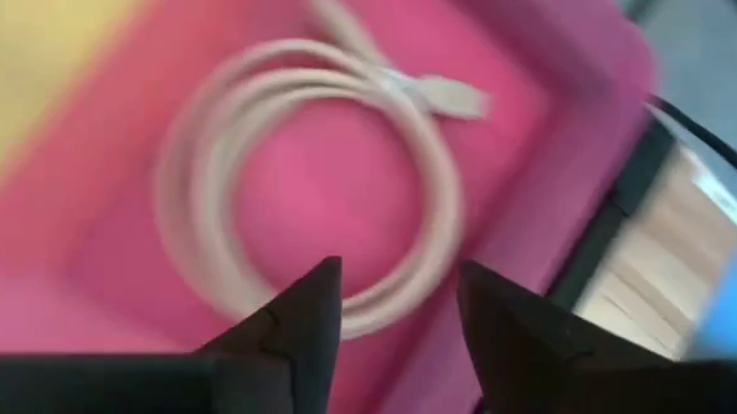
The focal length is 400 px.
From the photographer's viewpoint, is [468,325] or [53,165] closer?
[468,325]

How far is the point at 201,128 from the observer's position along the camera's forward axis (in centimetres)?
18.4

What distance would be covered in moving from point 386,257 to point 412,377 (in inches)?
2.52

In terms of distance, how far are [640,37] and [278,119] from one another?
18.2 centimetres

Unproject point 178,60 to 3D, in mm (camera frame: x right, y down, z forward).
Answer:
(-89, -69, 184)

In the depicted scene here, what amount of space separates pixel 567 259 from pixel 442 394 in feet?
0.367

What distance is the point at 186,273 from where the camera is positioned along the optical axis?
187 mm

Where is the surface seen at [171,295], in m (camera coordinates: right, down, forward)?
(-0.093, 0.042, 0.188)

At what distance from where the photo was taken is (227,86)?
0.607 ft

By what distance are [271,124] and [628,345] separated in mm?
168

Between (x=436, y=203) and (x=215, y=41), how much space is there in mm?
133

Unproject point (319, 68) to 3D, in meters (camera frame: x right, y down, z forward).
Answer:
(-0.024, -0.067, 0.194)

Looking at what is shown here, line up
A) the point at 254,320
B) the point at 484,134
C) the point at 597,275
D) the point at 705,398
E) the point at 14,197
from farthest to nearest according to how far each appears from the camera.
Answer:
the point at 597,275 → the point at 484,134 → the point at 14,197 → the point at 254,320 → the point at 705,398

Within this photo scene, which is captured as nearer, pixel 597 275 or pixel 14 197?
pixel 14 197

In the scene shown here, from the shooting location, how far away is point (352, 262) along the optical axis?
20.5 centimetres

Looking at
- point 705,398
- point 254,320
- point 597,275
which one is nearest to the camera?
point 705,398

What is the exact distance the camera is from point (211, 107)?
0.184m

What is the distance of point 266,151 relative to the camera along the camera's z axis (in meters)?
0.195

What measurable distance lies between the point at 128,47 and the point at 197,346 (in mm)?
143

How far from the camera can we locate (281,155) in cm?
19.7

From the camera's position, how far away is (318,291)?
0.081m

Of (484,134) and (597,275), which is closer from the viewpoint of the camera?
(484,134)

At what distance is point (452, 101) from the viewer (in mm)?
212
